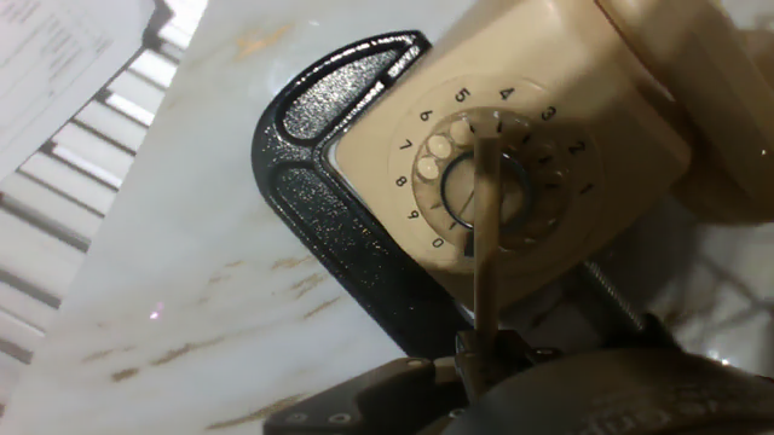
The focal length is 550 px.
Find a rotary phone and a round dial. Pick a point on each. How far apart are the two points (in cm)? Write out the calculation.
Rotary phone: pixel (613, 88), depth ≈ 24.4 cm
Round dial: pixel (496, 109), depth ≈ 25.7 cm
Offset in the image plane ≈ 5.0 cm
Depth offset = 25.7 − 24.4 = 1.3 cm
Distance = √(offset in the image plane² + depth offset²) = √(5.0² + 1.3²) = 5.2 cm
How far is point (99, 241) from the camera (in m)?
0.358
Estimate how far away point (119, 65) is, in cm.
33.6
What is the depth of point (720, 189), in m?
0.266
